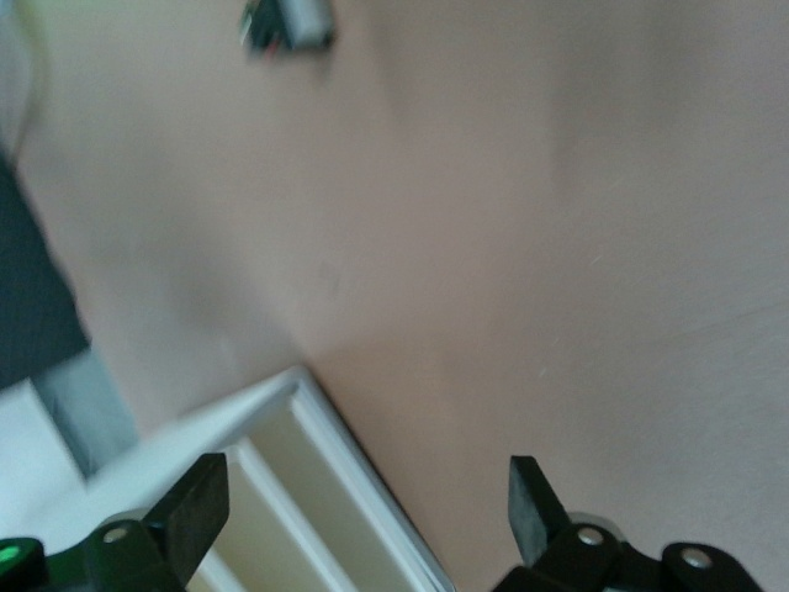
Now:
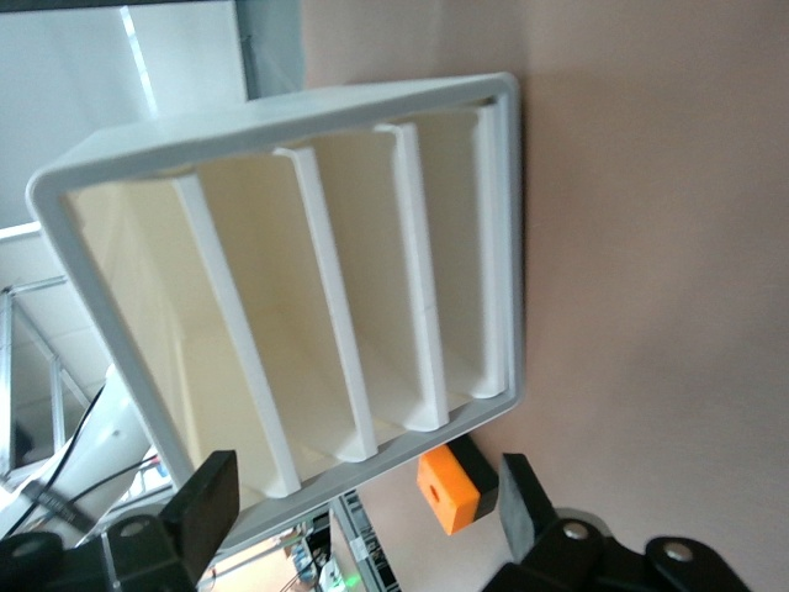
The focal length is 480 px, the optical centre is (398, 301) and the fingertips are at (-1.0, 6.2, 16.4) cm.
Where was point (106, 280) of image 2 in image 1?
out of view
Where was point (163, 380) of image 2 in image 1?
out of view
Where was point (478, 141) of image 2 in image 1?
[302, 420]
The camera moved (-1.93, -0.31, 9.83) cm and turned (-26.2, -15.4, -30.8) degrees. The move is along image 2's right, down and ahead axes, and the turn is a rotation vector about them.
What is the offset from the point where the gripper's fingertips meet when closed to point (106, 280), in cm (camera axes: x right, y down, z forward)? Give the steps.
Match in image 1: out of view, so can't triangulate
Depth by eye ≈ 25.1 cm
Right of the camera = (x - centre x) · depth / focal length = (106 - 398) · 25.1 / 480 = -15.3 cm
Down from the camera = (y - centre y) · depth / focal length = (280 - 301) · 25.1 / 480 = -1.1 cm
From the fingertips = (right, down, depth) - fingertips = (-15.3, -1.1, 25.1) - (-1.0, 6.2, 16.4) = (-14.3, -7.3, 8.7) cm
Between the fingers? no
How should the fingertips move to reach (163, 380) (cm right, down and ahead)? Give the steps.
Match in image 1: out of view, so can't triangulate
Depth by eye ≈ 29.1 cm
Right of the camera ≈ -14.4 cm
Down from the camera ≈ 4.9 cm
From the fingertips = (right, down, depth) - fingertips = (-14.4, 4.9, 29.1) - (-1.0, 6.2, 16.4) = (-13.4, -1.3, 12.7) cm
Between the fingers? no
